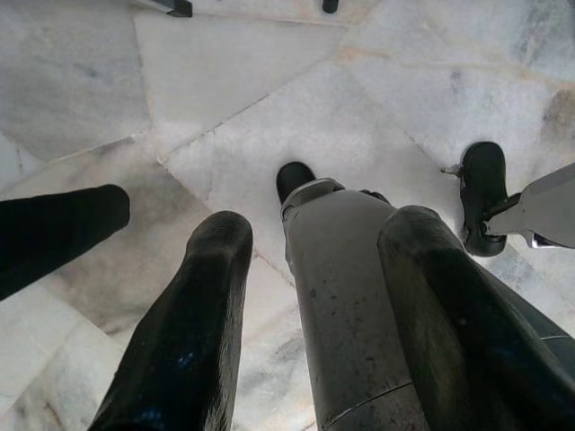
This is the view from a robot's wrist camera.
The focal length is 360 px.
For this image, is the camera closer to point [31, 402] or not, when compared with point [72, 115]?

nope

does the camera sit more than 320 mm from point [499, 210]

yep

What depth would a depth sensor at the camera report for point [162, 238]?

596 mm

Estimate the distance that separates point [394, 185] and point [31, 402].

755 mm

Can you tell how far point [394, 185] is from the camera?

584 mm

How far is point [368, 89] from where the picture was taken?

558 mm

